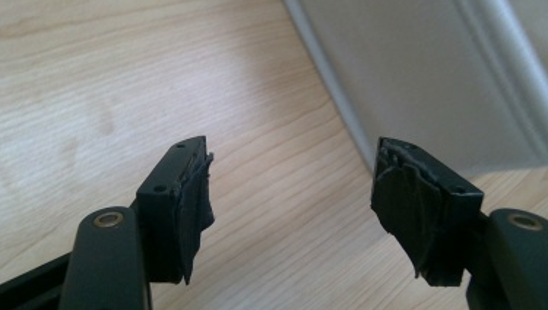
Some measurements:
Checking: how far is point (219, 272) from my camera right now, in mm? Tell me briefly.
About 158 millimeters.
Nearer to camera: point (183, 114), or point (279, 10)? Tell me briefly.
Point (183, 114), I think.
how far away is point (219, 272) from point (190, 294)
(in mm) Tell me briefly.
roughly 17 millimeters
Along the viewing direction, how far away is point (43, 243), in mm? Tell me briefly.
133 millimeters or so.
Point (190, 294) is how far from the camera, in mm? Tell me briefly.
Approximately 151 millimeters.
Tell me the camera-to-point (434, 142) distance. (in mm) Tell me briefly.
153 millimeters or so.
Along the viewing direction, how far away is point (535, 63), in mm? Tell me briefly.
The depth is 104 millimeters.
